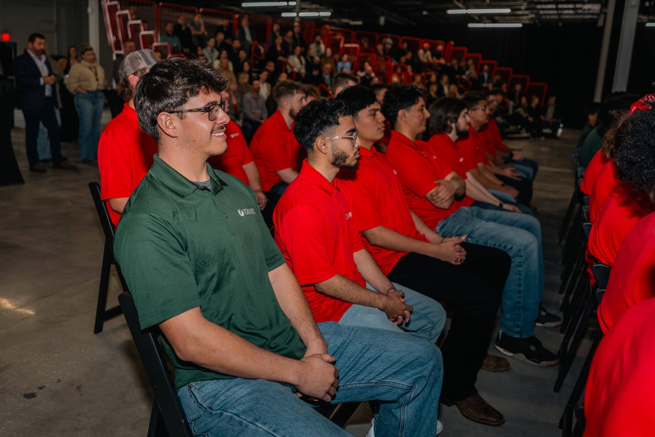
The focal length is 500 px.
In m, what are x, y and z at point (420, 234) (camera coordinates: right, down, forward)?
(0.51, 0.09, 2.75)

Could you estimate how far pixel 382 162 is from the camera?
8.87ft

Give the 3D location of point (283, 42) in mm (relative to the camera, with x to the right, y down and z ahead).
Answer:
(-1076, -4270, 12055)

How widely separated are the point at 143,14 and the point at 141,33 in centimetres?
249

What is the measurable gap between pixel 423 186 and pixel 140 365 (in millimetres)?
1834

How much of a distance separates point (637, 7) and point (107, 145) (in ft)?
23.6

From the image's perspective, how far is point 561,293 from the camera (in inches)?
146

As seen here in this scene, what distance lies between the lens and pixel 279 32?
13.1 meters

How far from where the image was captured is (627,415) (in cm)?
70

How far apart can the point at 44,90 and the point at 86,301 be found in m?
4.75

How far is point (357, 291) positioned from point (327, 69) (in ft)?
34.8

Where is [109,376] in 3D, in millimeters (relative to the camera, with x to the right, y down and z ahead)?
(-1033, 746, 2355)

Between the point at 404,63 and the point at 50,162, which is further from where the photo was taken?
the point at 404,63

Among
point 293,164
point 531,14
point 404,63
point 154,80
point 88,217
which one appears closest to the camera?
point 154,80

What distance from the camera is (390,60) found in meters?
15.6

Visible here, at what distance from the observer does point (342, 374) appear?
61.2 inches

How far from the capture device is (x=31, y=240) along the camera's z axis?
416 centimetres

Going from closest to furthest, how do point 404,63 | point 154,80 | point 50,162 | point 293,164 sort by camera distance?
point 154,80 → point 293,164 → point 50,162 → point 404,63

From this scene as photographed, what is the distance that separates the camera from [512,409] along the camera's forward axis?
2.28m

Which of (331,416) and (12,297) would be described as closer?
(331,416)

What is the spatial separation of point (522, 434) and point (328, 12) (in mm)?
21088

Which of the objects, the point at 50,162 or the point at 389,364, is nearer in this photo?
the point at 389,364

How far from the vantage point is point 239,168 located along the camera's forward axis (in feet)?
11.2
